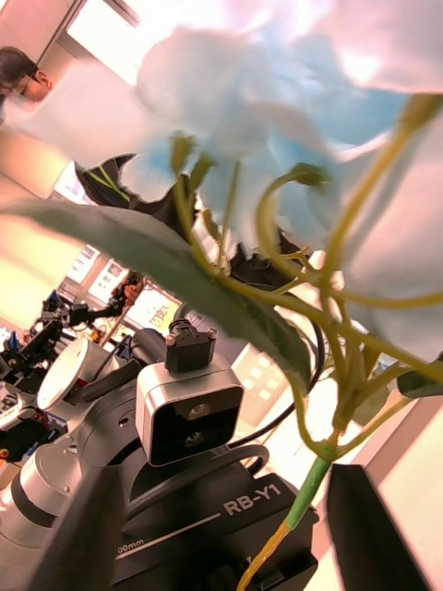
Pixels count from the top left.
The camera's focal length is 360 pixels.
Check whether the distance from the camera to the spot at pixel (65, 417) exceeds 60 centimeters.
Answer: No
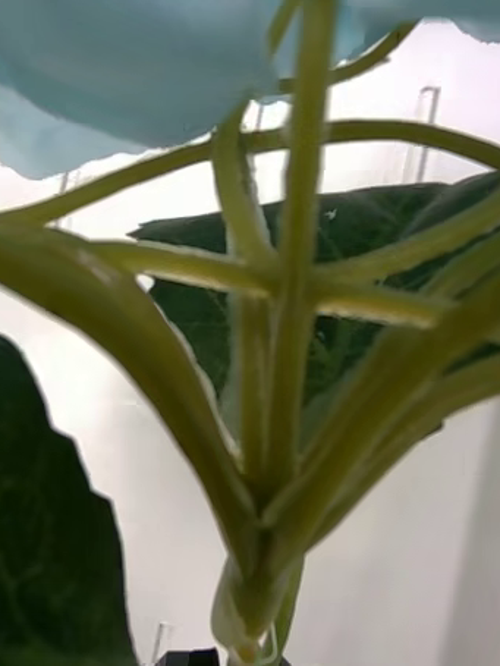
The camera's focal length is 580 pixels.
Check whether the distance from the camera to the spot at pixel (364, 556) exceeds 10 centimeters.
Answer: Yes
